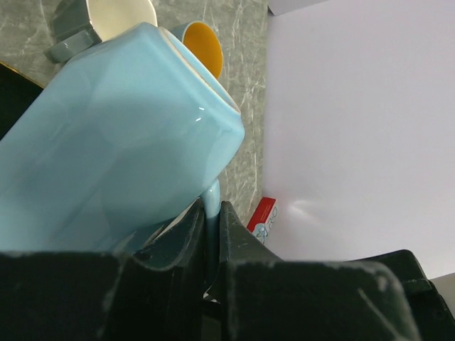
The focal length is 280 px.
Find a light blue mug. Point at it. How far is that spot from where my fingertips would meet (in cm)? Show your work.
Where the fingertips would meet: at (215, 205), depth ≈ 14.9 cm
Light blue mug: at (133, 131), depth ≈ 9.0 cm
Ahead = object depth − fingertip depth = 9.0 − 14.9 = -5.9 cm
Right of the fingertips ≈ -2.4 cm
Down from the fingertips ≈ -3.1 cm
Straight-line distance = √(ahead² + right² + down²) = √((-5.9)² + (-2.4)² + (-3.1)²) = 7.1 cm
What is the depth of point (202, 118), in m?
0.091
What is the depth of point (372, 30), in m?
0.619
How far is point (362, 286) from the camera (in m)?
0.032
